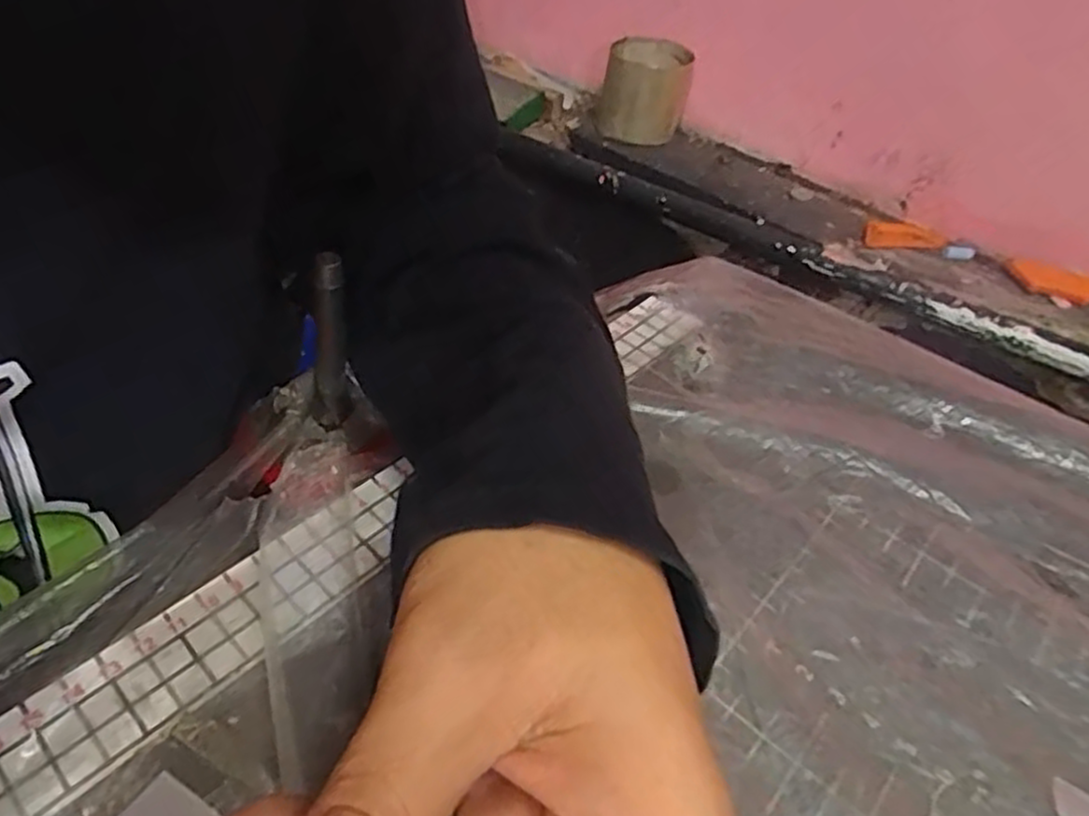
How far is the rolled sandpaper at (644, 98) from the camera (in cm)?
81.8
